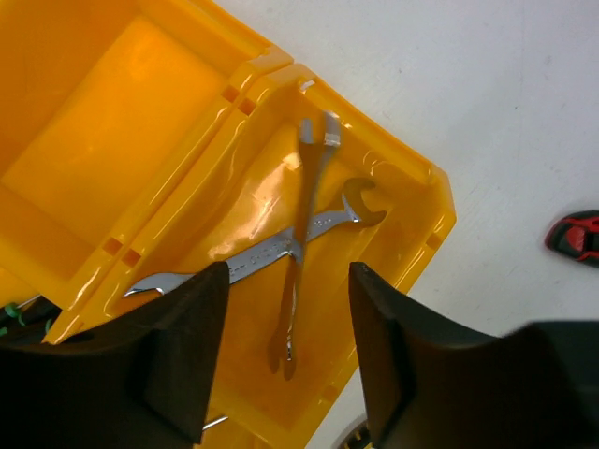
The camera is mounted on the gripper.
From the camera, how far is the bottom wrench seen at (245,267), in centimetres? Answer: around 19.1 cm
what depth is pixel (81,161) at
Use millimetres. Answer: around 231 mm
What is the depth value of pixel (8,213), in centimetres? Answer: around 19.5 cm
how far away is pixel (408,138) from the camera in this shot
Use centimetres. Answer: around 25.4 cm
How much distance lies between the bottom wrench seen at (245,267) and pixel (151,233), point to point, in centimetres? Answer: around 5.1 cm
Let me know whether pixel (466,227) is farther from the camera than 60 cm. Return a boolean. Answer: false
